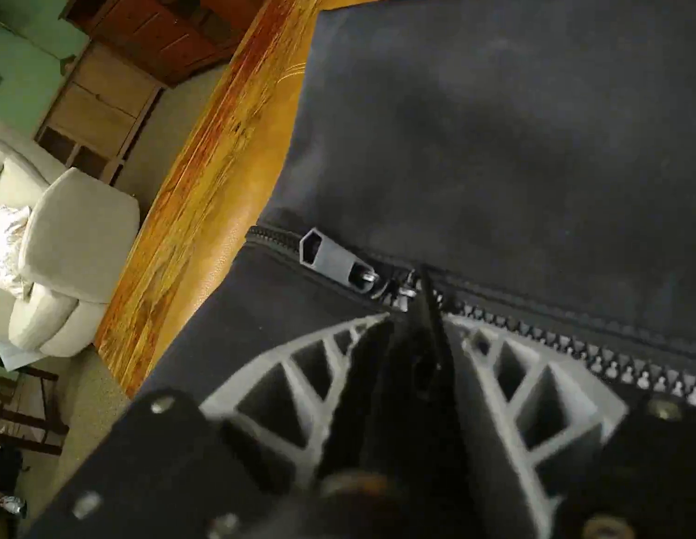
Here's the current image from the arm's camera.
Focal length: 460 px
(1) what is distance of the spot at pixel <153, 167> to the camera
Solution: 2.97 m
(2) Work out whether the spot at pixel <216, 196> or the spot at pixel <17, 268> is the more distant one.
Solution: the spot at pixel <17, 268>
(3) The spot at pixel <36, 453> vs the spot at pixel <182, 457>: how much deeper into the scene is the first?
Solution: 2.61 m
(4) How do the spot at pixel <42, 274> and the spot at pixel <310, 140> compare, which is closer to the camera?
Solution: the spot at pixel <310, 140>
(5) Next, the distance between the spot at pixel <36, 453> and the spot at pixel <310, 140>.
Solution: 3.35 m
